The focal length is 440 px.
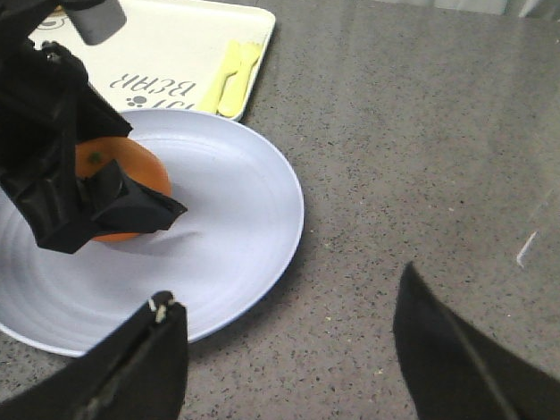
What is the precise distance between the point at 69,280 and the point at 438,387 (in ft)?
0.890

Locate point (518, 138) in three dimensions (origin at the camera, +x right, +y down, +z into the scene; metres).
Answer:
(0.237, -0.071, 0.439)

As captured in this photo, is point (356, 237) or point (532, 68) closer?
point (356, 237)

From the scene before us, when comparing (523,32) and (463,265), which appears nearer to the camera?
(463,265)

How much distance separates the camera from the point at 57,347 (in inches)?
9.34

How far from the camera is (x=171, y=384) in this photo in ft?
0.338

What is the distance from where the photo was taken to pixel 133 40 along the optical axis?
1.706 ft

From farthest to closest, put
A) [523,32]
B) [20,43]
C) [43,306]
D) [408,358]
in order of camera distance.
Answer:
[523,32]
[43,306]
[20,43]
[408,358]

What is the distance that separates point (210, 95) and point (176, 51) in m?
0.105

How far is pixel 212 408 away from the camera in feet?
0.816

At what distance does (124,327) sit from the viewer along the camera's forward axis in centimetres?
9.2

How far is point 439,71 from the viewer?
52.3cm

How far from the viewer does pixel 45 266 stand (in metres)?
0.304

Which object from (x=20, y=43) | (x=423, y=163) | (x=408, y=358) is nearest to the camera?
(x=408, y=358)

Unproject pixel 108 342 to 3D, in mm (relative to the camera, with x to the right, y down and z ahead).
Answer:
(-33, 26, 87)

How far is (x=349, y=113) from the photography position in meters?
0.451

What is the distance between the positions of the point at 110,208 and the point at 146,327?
16.3 centimetres

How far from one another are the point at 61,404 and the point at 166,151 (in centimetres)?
32.9

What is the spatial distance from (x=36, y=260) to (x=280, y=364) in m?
0.182

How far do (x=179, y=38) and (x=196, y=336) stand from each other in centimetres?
40.6

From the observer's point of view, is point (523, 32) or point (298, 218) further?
point (523, 32)

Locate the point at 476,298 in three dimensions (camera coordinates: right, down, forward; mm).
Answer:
(136, 61, 308)

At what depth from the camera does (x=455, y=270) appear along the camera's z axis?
32.3cm
